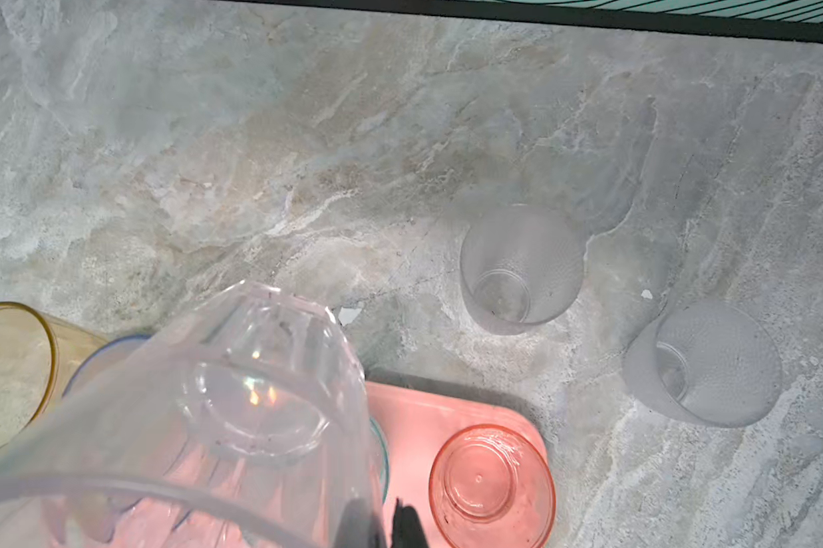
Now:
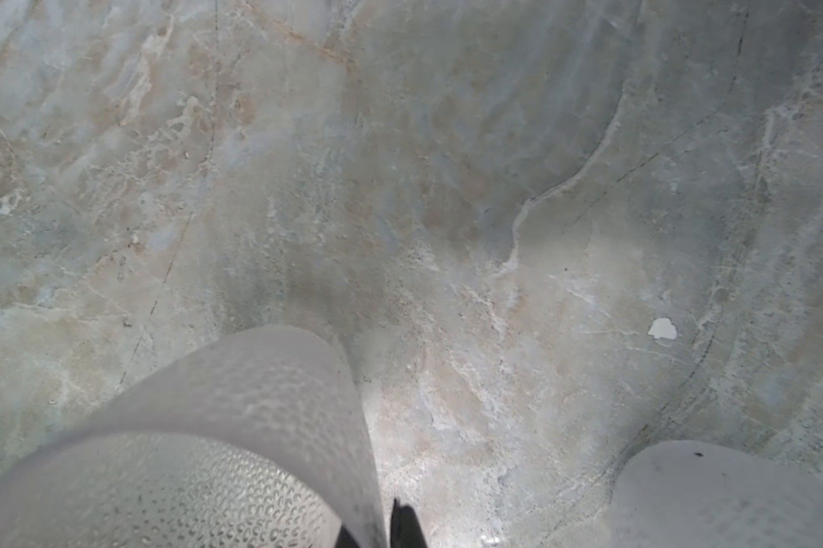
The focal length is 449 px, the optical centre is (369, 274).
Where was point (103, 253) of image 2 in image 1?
[394, 221]
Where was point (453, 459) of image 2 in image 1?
[551, 338]
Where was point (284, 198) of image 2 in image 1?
[486, 215]
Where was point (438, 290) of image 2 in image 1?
[551, 264]
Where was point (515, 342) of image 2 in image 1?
[584, 291]
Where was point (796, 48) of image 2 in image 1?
[697, 201]
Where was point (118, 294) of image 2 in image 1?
[397, 240]
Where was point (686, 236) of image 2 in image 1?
[657, 260]
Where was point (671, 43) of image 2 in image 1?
[651, 190]
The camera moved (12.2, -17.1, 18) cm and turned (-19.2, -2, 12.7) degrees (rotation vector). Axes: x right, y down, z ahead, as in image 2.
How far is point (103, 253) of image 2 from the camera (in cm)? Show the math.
Match in image 1: (394, 221)
Lens distortion: small
Corrected for the turn = (394, 221) rotated by (19.2, 2, -12.7) degrees = (382, 50)
Disparity in x = 382 − 103 = 279 px
Pixels from centre = 382 − 369 = 13 px
Depth = (focal length × move right − pixels from centre × move ahead) ÷ disparity = (449 × 12.2 − 13 × 18) ÷ 279 = (5477.8 − 234) ÷ 279 = 5243.8 ÷ 279 = 18.8 cm
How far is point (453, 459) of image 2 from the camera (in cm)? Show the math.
Match in image 1: (551, 338)
Lens distortion: small, but non-square pixels can throw off triangulation
Depth ≈ 16.9 cm
